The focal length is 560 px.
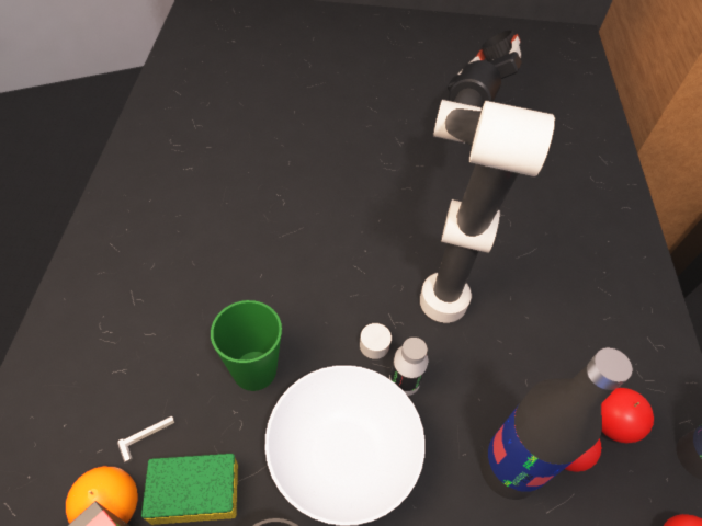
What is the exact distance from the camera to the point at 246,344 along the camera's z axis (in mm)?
758

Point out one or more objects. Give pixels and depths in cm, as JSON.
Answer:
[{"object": "bottle", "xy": [552, 427], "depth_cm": 52.6}, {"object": "sponge", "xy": [191, 489], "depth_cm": 63.4}, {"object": "cup", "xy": [248, 341], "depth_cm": 75.4}, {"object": "hex key", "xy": [140, 435], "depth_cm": 69.7}]

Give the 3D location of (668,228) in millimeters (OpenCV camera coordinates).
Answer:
(986, -107, 1743)

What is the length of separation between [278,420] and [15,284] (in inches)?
56.85

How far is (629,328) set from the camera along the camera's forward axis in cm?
83.2

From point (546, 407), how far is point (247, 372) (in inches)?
13.50

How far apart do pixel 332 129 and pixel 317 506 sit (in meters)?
0.670

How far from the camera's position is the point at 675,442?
2.411ft

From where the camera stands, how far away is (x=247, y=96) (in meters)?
1.094

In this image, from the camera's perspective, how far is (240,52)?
1.176 m

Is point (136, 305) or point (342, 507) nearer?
point (342, 507)

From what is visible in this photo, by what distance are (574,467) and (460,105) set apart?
0.509 meters

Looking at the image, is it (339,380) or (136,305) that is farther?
(136,305)

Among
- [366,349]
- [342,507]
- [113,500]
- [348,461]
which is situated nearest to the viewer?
[113,500]

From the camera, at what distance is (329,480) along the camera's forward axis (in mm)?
681

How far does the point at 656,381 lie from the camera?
784 millimetres

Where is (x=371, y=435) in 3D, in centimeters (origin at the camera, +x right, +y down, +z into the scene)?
(2.6, 22.0, 71.5)

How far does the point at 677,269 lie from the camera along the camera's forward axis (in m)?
1.744
